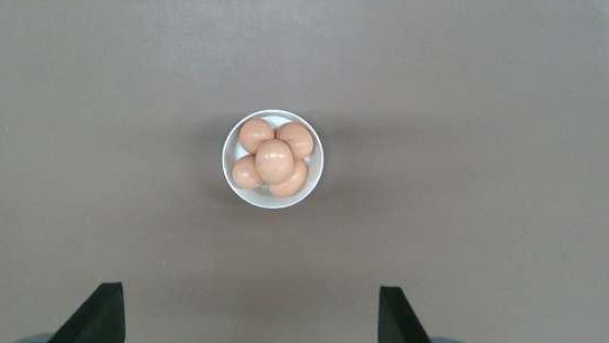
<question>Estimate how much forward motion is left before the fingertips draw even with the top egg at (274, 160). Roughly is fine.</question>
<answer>326 mm.</answer>
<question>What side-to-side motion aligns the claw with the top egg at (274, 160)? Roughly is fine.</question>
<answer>4 mm to the right.</answer>
